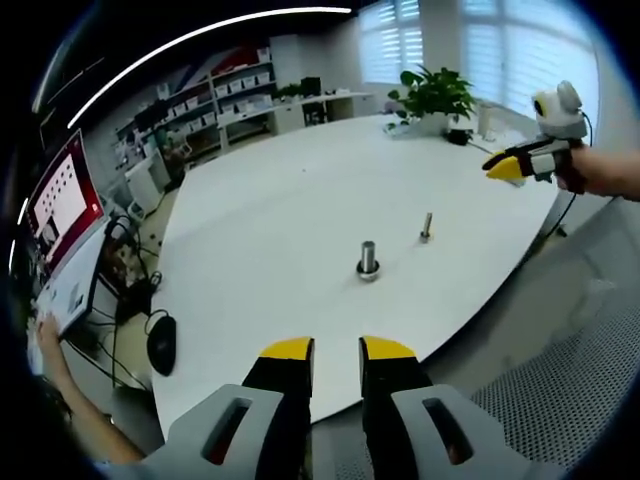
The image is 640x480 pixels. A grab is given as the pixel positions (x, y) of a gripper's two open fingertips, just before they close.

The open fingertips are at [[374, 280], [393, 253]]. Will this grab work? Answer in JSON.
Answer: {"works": false, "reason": "misses"}

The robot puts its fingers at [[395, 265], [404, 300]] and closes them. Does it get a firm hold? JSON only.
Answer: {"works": false, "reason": "misses"}

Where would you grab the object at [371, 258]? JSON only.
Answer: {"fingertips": [[352, 259], [383, 261]]}

